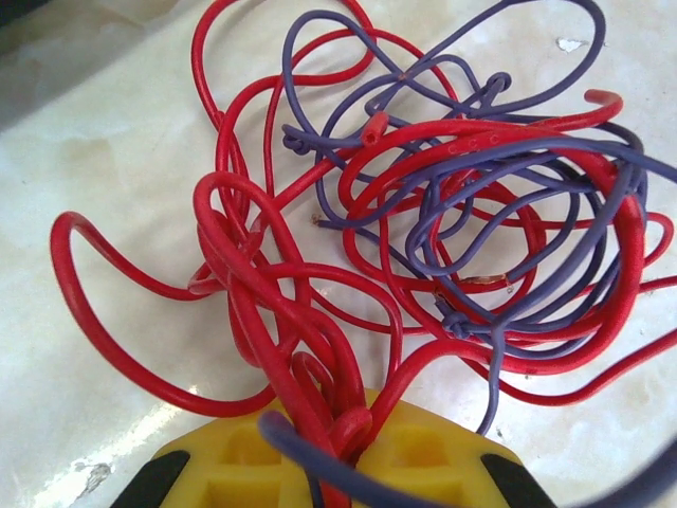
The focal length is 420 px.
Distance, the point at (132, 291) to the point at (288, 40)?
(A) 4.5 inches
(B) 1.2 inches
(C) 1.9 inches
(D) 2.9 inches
D
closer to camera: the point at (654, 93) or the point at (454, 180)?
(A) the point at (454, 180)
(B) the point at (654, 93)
A
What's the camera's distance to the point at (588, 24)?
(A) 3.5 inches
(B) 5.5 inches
B
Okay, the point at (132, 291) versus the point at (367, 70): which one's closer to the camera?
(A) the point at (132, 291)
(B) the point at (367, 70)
A
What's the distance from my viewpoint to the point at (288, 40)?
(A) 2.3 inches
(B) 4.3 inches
B
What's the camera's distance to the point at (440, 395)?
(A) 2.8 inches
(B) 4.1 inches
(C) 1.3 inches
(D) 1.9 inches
B
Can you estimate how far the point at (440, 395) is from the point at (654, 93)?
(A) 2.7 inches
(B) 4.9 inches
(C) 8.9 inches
B
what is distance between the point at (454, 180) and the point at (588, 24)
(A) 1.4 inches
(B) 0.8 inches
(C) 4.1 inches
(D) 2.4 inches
C
